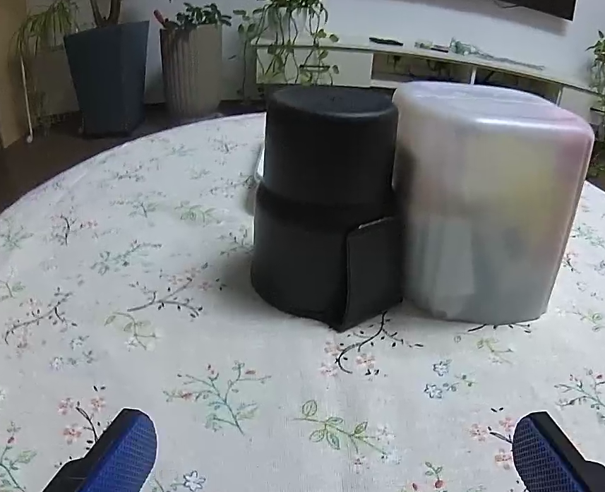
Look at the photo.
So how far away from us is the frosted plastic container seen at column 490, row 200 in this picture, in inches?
roughly 7.9 in
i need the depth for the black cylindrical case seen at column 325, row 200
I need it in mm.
roughly 213 mm
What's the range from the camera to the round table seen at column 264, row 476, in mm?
roughly 159 mm
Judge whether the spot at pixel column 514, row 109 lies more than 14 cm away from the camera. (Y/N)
Y
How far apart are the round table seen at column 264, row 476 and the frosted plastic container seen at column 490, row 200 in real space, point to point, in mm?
roughly 165 mm
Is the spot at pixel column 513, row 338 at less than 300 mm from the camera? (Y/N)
Y
